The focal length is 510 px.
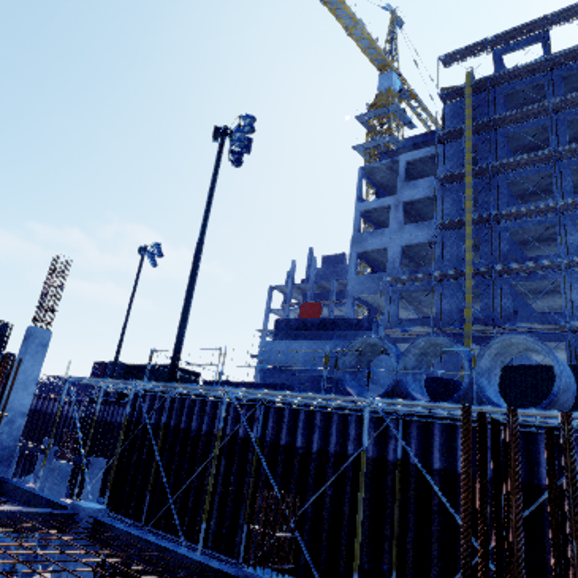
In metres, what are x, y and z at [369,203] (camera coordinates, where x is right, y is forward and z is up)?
(6.95, 45.14, 7.72)

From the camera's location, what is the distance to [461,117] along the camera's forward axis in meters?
42.3

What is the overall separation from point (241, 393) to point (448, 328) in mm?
25972

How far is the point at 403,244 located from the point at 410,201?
15.0 feet

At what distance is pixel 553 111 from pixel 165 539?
37528 mm

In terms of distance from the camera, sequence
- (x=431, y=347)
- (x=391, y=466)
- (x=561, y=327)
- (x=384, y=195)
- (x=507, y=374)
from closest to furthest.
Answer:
(x=391, y=466), (x=431, y=347), (x=507, y=374), (x=561, y=327), (x=384, y=195)

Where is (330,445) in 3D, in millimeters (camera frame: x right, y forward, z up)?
(923, 12893, -3726)

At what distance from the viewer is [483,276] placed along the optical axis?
3686 centimetres

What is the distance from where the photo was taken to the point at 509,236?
37.1 meters

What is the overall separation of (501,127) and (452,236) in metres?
9.29

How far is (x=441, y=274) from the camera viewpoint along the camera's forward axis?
37676mm

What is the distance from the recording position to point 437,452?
445 inches

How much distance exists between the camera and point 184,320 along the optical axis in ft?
62.1

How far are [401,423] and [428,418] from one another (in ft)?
2.02

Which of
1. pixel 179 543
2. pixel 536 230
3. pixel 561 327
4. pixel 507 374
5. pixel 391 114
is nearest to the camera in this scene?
pixel 179 543

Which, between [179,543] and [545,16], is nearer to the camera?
[179,543]

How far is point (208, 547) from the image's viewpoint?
46.0ft

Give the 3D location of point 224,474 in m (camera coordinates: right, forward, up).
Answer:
(-1.87, 14.51, -5.06)

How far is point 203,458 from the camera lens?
15.2m

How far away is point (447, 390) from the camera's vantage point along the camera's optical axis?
15.0 meters

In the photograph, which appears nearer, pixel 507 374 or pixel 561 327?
pixel 507 374

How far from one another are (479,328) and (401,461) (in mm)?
24593

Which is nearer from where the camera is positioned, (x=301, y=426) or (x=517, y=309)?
(x=301, y=426)
